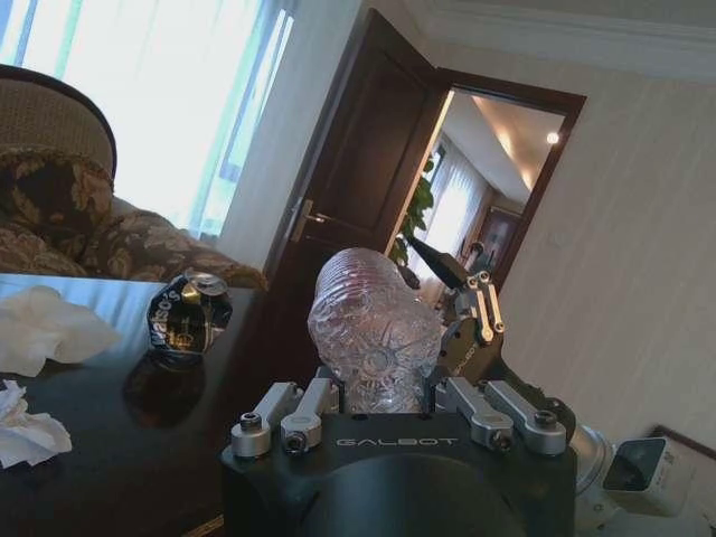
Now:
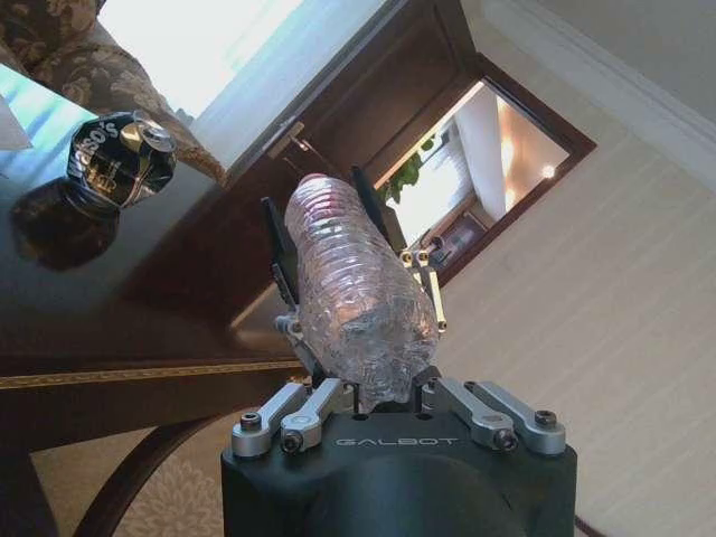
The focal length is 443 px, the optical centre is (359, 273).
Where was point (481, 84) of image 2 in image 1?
[452, 92]
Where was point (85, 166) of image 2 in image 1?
[164, 333]
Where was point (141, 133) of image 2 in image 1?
[197, 288]
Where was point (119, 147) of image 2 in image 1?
[183, 306]
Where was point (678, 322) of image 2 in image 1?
out of view
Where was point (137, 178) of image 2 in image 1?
[205, 324]
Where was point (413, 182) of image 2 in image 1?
[430, 205]
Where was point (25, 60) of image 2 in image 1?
[73, 255]
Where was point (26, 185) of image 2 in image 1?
[125, 367]
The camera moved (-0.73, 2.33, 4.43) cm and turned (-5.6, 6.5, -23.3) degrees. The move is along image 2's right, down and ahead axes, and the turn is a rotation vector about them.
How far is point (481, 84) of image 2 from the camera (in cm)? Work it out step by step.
Match in image 1: (452, 92)
Lens distortion: small
Without the rotation = (452, 92) rotated by (5.6, -6.5, 23.3) degrees = (478, 89)
Shift in y = 89 - 84 = 5 px, too small to triangulate
Depth ~ 291.6 cm
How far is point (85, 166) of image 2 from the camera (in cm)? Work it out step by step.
Match in image 1: (164, 333)
Lens distortion: small
Without the rotation = (164, 333) rotated by (5.6, -6.5, 23.3) degrees = (102, 196)
Shift in y = 196 - 166 = 30 px
Pixels from centre = 196 - 273 = -77 px
Depth = (focal length * move down - pixels from centre * move ahead) / shift = (443 * 2.33 - (-77) * 4.43) / 30 = (1032.19 - (-341.11)) / 30 = 1373.3 / 30 = 45.8 cm
